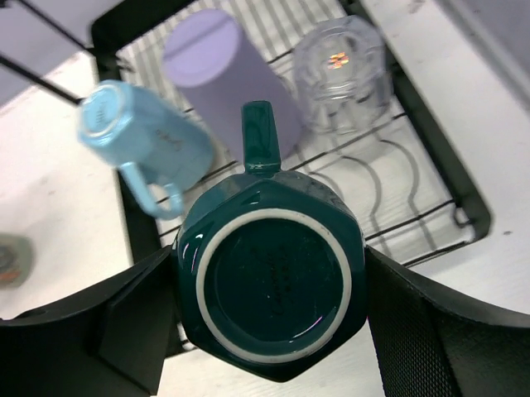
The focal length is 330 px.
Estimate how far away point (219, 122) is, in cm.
24.9
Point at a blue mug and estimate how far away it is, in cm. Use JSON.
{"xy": [142, 141], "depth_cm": 25.8}
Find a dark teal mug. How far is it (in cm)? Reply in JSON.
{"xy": [274, 284], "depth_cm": 11.0}
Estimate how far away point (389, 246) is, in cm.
29.3
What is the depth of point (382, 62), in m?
0.22
